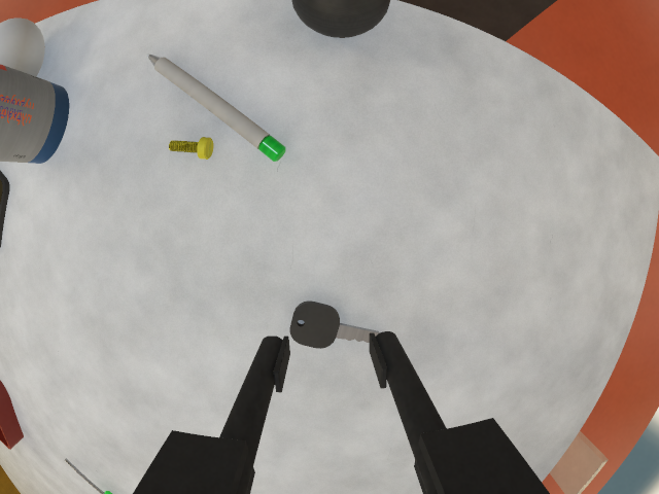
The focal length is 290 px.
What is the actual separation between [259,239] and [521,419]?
242 mm

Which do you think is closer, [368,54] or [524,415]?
[368,54]

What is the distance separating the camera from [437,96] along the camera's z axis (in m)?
0.136

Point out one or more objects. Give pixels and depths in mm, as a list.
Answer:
- key [323, 326]: 151 mm
- bolt [198, 147]: 128 mm
- pen [219, 108]: 127 mm

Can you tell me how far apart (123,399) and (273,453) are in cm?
12.3

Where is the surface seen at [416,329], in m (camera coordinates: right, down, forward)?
(0.049, 0.047, 0.156)

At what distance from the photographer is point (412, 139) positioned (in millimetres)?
140

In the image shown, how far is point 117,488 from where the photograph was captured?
0.187 meters

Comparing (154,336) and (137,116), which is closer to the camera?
(137,116)

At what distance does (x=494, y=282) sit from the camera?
153 millimetres

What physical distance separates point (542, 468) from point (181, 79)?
45.6 centimetres

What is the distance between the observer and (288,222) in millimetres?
146

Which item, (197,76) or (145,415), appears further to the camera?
(145,415)

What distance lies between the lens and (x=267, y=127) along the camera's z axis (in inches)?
5.43

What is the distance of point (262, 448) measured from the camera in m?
0.169

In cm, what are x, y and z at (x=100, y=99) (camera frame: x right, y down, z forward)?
(-14.9, -9.6, 13.1)

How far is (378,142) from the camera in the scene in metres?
0.140

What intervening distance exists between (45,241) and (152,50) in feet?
0.513
